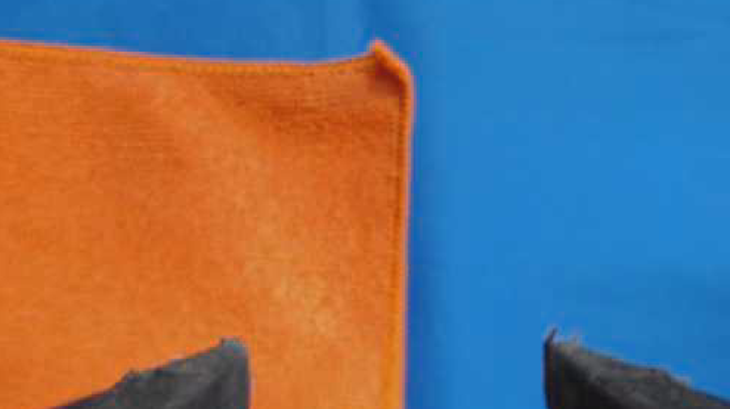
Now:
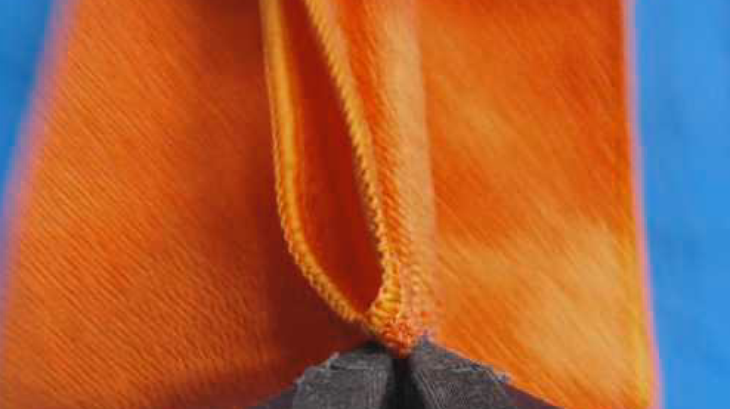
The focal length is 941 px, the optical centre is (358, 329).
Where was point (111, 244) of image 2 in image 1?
out of view
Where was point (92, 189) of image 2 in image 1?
out of view
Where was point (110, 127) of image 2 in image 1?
out of view
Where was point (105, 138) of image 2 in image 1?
out of view
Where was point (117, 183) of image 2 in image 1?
out of view
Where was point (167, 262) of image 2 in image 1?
out of view
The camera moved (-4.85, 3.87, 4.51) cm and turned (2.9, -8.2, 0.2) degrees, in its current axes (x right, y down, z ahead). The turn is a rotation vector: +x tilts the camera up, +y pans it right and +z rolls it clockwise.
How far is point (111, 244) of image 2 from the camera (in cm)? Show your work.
Match in image 1: out of view, so can't triangulate
Estimated depth ≈ 19.5 cm
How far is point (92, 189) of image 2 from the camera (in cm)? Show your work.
Match in image 1: out of view, so can't triangulate
Estimated depth ≈ 19.9 cm
